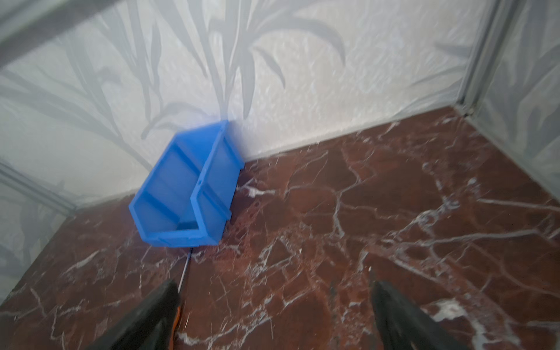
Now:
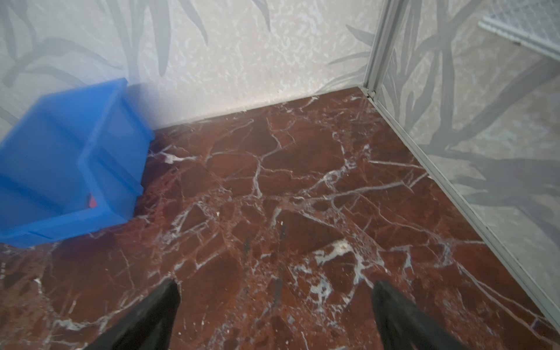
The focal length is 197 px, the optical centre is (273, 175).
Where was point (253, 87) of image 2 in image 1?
[326, 119]
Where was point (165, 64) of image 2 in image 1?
[249, 109]
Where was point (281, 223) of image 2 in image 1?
[369, 269]
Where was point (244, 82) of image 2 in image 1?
[317, 115]
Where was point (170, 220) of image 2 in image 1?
[257, 252]
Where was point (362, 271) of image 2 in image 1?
[485, 346]
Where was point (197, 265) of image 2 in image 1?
[284, 302]
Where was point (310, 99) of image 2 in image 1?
[389, 125]
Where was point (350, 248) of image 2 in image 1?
[463, 312]
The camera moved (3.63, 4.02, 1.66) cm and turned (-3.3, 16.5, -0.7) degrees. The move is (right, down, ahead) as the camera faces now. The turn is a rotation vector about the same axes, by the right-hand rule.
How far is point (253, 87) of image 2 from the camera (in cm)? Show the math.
In image 1: (326, 119)
Lens distortion: small, but non-square pixels can throw off triangulation
Depth by eye ≈ 46.6 cm
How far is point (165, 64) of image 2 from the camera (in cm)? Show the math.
In image 1: (249, 109)
Lens distortion: small, but non-square pixels can throw off triangulation
Depth by eye ≈ 39.9 cm
